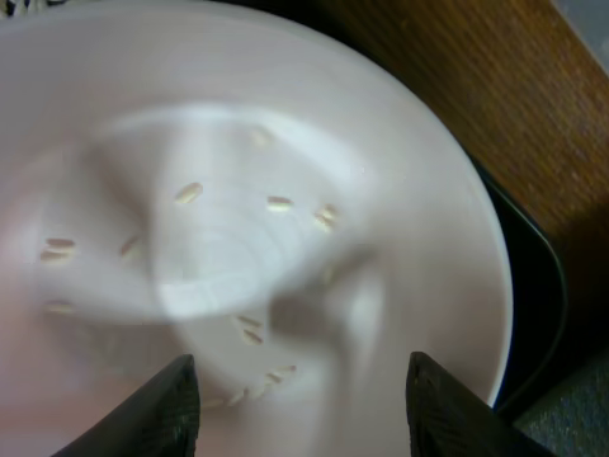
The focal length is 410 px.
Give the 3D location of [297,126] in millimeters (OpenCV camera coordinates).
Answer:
(-2, -25, 101)

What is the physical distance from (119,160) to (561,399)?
0.534ft

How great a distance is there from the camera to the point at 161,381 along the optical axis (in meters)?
0.078

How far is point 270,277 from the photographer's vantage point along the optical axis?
11.6 centimetres

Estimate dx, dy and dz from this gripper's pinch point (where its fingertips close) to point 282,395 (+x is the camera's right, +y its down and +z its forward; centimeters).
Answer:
(-0.6, 1.8, 3.2)

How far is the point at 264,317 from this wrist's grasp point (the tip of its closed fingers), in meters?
0.028

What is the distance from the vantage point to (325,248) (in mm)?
115

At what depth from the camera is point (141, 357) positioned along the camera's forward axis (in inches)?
4.63

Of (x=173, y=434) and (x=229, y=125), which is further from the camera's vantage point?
(x=229, y=125)

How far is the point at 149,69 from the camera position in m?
0.086

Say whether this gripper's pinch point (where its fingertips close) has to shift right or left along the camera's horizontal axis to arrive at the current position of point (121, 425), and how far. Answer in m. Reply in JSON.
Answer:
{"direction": "left", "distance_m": 0.028}

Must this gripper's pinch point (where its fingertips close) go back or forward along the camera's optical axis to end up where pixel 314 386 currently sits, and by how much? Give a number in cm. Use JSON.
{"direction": "forward", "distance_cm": 3.1}

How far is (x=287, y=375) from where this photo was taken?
12.6cm

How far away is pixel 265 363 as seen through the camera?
124 millimetres

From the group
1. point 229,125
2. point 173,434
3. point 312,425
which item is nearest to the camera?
point 173,434

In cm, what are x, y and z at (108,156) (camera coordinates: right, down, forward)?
(-4.7, -1.7, 9.9)

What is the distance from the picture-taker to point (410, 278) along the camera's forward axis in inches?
4.41

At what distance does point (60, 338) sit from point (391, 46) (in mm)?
121

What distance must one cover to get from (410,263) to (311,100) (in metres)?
0.050

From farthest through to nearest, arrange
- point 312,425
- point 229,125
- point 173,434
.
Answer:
point 312,425
point 229,125
point 173,434

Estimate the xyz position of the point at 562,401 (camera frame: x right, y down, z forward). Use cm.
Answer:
(9.3, 6.2, 14.6)

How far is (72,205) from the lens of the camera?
0.336 ft

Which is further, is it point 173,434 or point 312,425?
point 312,425

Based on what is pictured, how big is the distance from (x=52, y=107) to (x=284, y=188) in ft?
0.180

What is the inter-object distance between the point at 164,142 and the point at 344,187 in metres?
0.046

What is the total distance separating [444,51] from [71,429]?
150 millimetres

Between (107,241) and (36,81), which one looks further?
(107,241)
